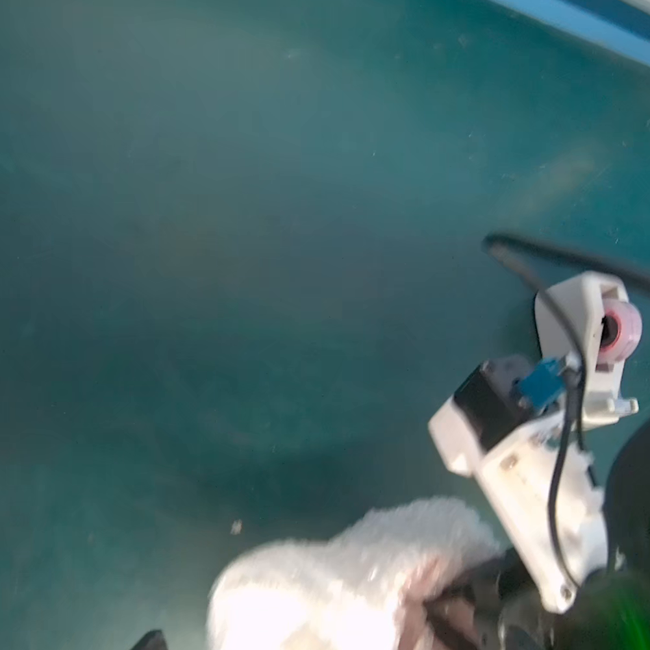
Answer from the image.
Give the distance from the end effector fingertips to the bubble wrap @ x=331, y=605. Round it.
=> 10 centimetres
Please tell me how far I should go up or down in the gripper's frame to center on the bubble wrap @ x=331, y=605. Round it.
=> down 8 centimetres
